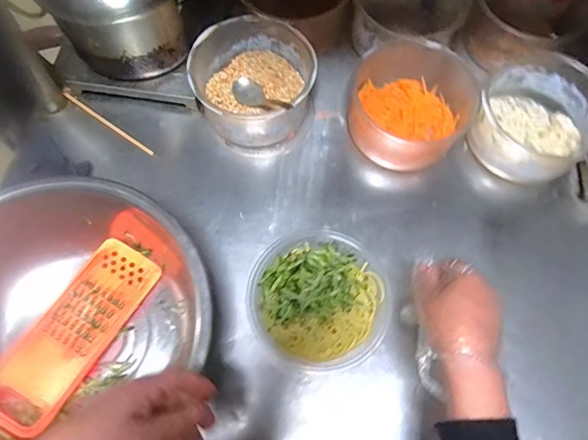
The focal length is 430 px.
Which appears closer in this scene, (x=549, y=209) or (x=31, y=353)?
(x=31, y=353)

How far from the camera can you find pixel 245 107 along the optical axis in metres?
0.672

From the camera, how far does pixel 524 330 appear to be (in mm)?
568

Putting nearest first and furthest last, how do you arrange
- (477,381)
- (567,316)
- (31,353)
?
(477,381) < (31,353) < (567,316)

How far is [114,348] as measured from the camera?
1.792 feet

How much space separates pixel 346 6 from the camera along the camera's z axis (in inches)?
26.19

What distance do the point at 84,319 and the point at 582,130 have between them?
74.6 centimetres

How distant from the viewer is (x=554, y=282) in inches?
23.17

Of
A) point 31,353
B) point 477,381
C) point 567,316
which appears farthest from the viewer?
point 567,316

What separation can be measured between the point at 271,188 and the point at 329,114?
15.1cm

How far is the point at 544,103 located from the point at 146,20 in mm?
616

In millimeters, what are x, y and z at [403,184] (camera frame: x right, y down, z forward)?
(164, -53, 649)

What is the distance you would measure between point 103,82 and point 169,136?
131 mm

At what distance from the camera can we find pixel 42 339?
51.4 centimetres

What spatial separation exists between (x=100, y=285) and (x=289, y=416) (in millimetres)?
286

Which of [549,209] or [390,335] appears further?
[549,209]

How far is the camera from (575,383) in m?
0.545

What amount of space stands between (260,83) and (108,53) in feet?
0.723

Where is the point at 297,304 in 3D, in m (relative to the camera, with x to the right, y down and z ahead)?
(0.004, 0.096, 0.494)

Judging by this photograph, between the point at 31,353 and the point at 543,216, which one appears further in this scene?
the point at 543,216

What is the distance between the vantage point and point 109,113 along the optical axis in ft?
2.274

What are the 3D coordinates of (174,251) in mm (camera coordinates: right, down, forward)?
(-163, 43, 592)

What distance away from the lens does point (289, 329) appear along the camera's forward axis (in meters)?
0.509
